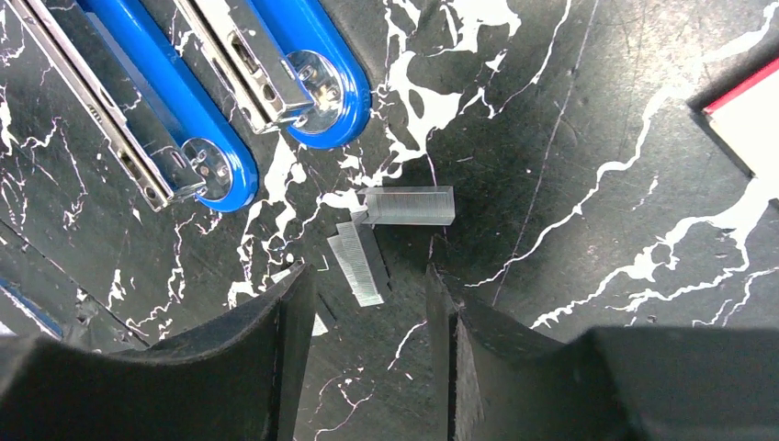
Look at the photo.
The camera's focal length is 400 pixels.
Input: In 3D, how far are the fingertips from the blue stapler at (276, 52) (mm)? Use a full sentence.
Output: The blue stapler at (276, 52) is located 80 mm from the end effector's fingertips.
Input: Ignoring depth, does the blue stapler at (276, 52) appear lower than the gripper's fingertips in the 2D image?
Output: No.
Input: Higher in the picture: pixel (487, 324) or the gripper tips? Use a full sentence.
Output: In the picture, the gripper tips appear higher than pixel (487, 324).
